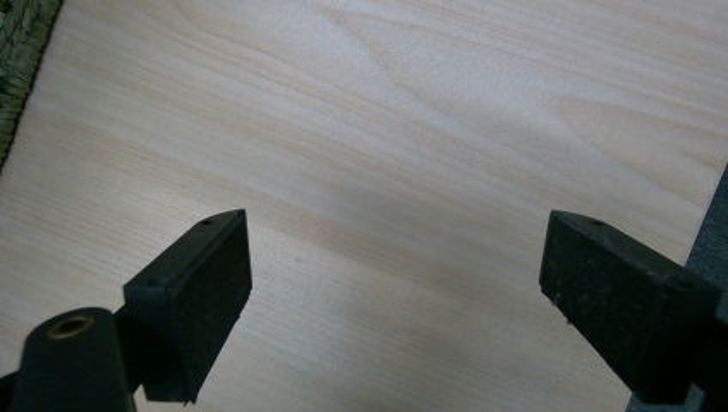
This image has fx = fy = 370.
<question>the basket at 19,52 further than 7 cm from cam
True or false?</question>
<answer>true</answer>
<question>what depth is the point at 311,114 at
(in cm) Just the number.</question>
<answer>13.5</answer>
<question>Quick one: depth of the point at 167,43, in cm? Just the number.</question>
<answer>13.9</answer>
